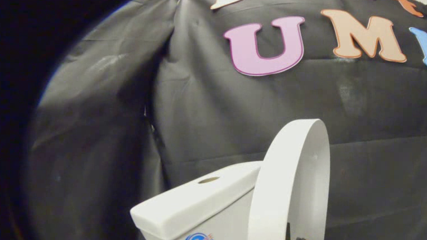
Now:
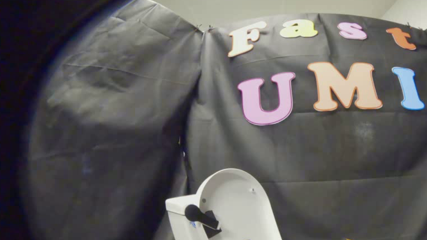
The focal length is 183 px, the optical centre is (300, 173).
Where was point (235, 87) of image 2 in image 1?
[220, 37]
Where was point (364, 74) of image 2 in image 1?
[384, 27]
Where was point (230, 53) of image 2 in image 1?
[213, 6]
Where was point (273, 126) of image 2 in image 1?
[278, 76]
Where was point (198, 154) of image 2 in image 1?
[173, 123]
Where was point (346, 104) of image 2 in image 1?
[370, 53]
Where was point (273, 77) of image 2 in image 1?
[275, 22]
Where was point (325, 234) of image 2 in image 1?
[353, 210]
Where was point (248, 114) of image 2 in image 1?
[240, 64]
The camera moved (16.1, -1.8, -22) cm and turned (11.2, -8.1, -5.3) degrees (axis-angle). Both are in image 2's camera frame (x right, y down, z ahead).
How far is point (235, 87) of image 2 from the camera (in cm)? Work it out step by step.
Match in image 1: (220, 37)
Lens distortion: too large to triangulate
Depth by eye ≈ 83.1 cm
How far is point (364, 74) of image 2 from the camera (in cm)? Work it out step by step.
Match in image 1: (384, 27)
Lens distortion: too large to triangulate
Depth by eye ≈ 74.3 cm
